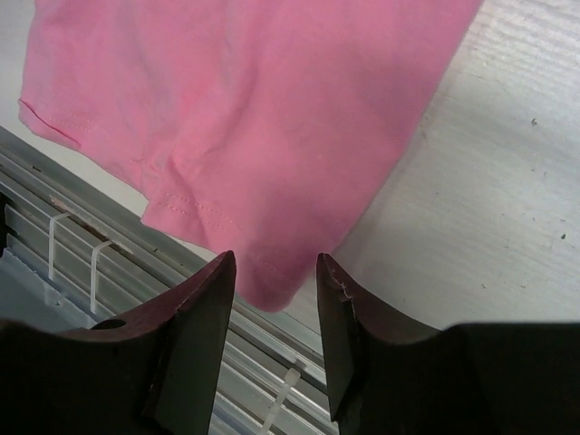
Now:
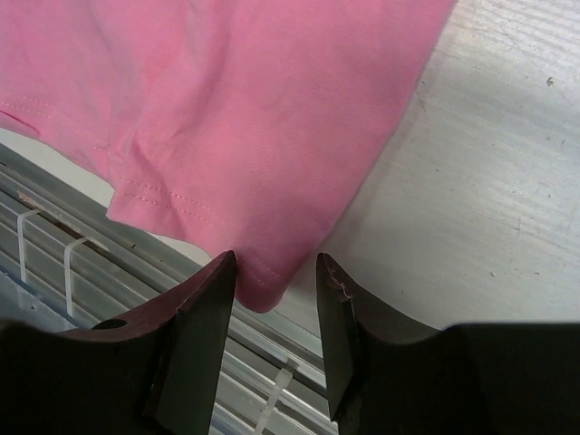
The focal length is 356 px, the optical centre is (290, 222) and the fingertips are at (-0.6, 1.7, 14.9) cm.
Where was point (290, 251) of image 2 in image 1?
[302, 258]
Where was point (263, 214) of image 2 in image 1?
[279, 225]
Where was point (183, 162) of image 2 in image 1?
[211, 178]
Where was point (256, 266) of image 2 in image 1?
[268, 271]
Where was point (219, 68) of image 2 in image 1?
[248, 97]
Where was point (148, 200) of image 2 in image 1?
[178, 210]
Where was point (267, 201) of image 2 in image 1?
[285, 214]
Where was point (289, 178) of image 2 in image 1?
[306, 195]
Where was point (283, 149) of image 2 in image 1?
[301, 170]
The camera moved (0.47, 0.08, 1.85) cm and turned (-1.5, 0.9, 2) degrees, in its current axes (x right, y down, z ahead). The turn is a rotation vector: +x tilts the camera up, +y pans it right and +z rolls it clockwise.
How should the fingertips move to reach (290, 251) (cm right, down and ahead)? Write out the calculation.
Same point in image 1: (302, 258)
Lens distortion: small
Without the rotation = (302, 258) rotated by (1.5, -0.9, -2) degrees = (297, 248)
Disparity in x = 297 - 290 = 7 px, too small to triangulate
Depth by eye ≈ 15.5 cm
Right of the camera = (x - centre x) * depth / focal length = (290 - 290) * 15.5 / 356 = 0.0 cm
Down from the camera = (y - centre y) * depth / focal length = (251 - 222) * 15.5 / 356 = 1.3 cm
From the fingertips = (right, down, depth) - fingertips = (0.0, 1.3, 15.5) - (-0.6, 1.7, 14.9) = (0.6, -0.4, 0.6) cm
Between the fingers? maybe
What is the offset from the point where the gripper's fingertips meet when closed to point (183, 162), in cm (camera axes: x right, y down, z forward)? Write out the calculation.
Same point in image 1: (211, 178)
Lens distortion: small
Without the rotation = (211, 178) rotated by (1.5, -0.9, -2) degrees = (203, 171)
Disparity in x = 203 - 183 = 20 px
Pixels from centre = 203 - 290 = -87 px
Depth = (focal length * move right - pixels from centre * move ahead) / disparity = (356 * 0.47 - (-87) * 1.85) / 20 = (167.32 - (-160.95)) / 20 = 328.27 / 20 = 16.4 cm
Right of the camera = (x - centre x) * depth / focal length = (183 - 290) * 16.4 / 356 = -4.9 cm
Down from the camera = (y - centre y) * depth / focal length = (162 - 222) * 16.4 / 356 = -2.8 cm
From the fingertips = (right, down, depth) - fingertips = (-4.9, -2.8, 16.4) - (-0.6, 1.7, 14.9) = (-4.3, -4.5, 1.5) cm
Between the fingers? no
